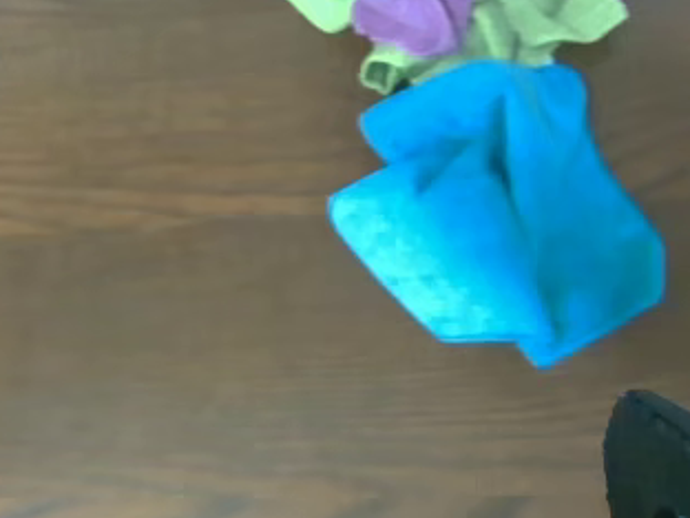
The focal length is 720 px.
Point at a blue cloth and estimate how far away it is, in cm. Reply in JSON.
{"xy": [498, 229], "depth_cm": 41.6}
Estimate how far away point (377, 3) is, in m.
0.501
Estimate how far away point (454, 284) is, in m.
0.420
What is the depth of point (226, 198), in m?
0.514
